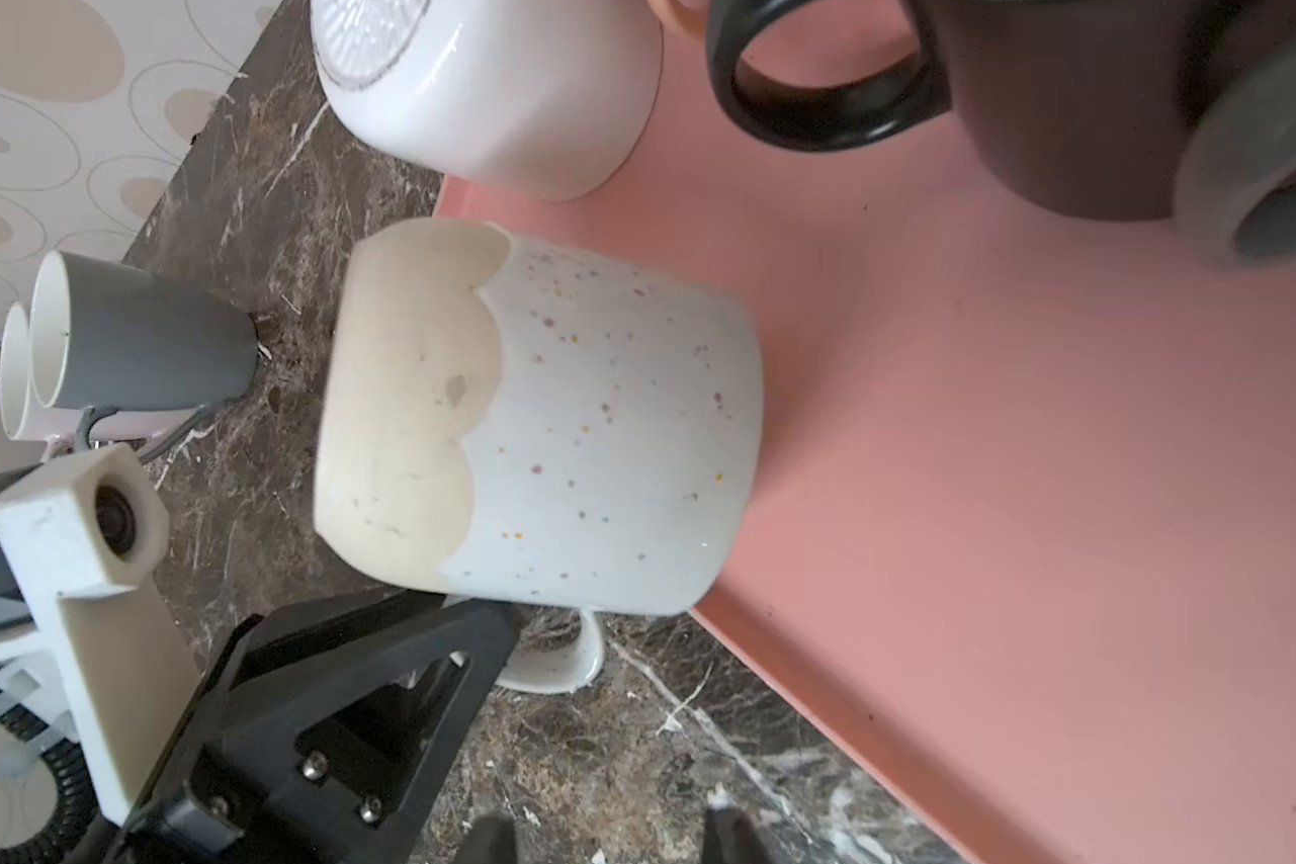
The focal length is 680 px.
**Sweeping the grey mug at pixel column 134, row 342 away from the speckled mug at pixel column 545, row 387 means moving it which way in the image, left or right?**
left

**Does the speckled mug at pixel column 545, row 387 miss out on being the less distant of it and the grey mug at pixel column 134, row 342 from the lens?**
no

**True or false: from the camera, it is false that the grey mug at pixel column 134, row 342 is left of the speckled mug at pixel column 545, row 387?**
false

